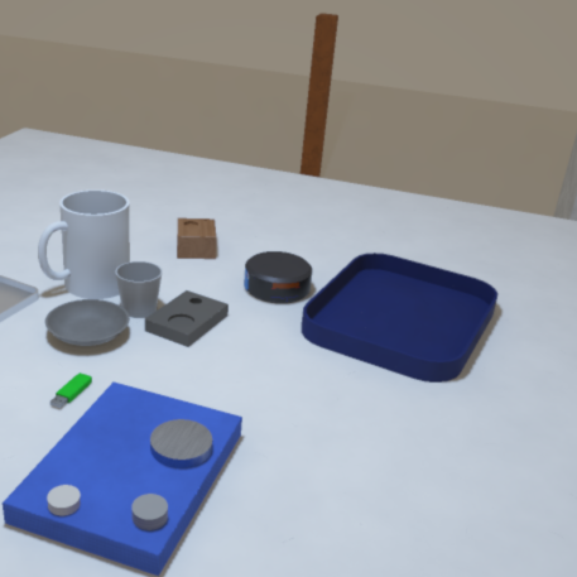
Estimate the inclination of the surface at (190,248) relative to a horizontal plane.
90 deg.
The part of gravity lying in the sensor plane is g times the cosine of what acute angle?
28 deg.
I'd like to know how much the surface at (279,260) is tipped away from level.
0 deg.
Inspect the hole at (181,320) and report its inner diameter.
3.0 cm.
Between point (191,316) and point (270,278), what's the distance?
11.7 cm.
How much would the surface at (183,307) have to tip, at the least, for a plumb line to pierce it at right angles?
1 deg.
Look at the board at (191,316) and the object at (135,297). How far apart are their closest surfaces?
1.1 cm.
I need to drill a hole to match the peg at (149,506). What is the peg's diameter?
2.7 cm.
